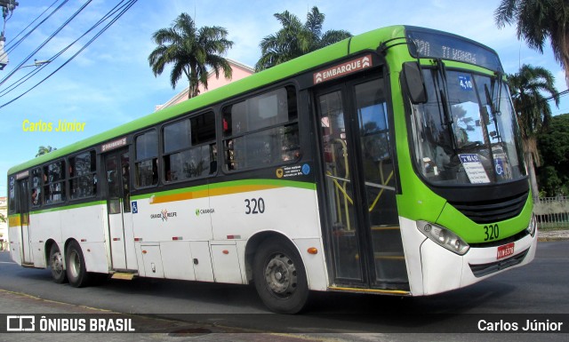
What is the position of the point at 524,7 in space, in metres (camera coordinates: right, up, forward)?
(11.94, 8.12, 24.23)

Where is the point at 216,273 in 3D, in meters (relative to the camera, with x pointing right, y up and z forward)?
(-1.05, -1.58, 7.55)

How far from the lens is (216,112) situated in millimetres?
7605

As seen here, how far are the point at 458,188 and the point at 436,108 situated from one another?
35.8 inches

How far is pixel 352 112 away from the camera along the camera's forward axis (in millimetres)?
5809

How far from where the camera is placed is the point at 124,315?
7613 millimetres

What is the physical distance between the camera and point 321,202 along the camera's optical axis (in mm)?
6043

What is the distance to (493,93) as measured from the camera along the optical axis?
6055 millimetres

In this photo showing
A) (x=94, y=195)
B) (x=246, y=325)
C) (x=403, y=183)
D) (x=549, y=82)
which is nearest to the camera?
(x=403, y=183)

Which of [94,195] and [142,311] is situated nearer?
[142,311]

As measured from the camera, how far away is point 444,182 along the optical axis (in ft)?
16.8

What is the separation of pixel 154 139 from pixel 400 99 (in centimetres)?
523

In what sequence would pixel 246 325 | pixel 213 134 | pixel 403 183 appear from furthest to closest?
pixel 213 134
pixel 246 325
pixel 403 183

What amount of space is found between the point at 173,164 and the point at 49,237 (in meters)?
6.07

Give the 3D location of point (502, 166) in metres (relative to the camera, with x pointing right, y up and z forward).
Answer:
(2.55, 0.05, 5.70)

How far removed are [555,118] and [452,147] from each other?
51.4 m

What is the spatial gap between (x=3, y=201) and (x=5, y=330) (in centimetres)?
7728

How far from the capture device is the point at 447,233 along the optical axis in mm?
5020

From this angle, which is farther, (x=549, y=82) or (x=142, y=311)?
(x=549, y=82)

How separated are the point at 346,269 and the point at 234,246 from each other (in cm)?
203

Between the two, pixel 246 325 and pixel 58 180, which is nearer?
pixel 246 325

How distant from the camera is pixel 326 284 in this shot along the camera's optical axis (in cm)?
597

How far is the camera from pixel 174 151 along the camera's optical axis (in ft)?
27.6
